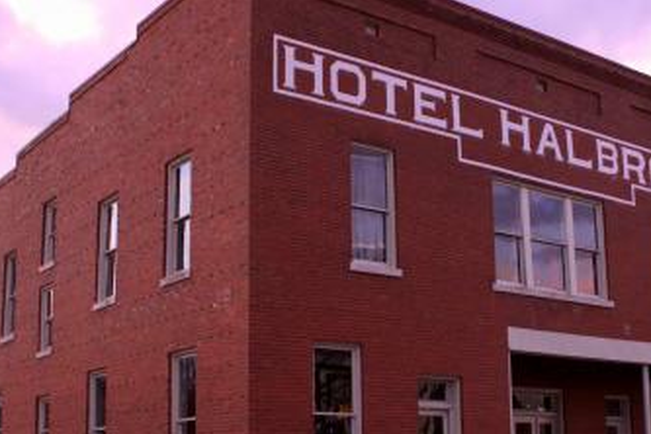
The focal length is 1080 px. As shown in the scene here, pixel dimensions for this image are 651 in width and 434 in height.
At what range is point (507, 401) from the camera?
62.2 ft

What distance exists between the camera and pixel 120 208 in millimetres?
21134

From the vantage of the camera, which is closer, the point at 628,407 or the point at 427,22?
the point at 427,22

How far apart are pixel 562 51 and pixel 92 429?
39.6 ft

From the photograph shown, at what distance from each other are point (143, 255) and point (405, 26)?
6294 millimetres

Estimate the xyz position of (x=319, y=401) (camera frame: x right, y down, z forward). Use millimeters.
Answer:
(-92, 2885, 16727)

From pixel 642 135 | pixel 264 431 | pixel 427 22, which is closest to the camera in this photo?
pixel 264 431

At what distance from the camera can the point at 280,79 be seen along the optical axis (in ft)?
56.5

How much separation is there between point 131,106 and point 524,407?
991 centimetres

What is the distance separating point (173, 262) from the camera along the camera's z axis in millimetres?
18946

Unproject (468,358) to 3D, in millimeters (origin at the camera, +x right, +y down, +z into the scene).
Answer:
(2490, 2472, 18609)

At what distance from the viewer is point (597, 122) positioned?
22.5 m

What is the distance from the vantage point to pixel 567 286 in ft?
68.5

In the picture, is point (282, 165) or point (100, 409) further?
point (100, 409)

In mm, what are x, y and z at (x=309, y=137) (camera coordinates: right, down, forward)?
(-247, -1267, 17354)

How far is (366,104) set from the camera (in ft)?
60.0

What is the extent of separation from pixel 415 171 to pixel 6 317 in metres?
13.8

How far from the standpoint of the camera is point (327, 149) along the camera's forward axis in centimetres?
1755

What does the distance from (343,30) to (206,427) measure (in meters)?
6.95

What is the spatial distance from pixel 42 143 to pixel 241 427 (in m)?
12.8

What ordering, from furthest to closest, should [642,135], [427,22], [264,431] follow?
[642,135] > [427,22] > [264,431]

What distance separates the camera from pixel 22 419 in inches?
996
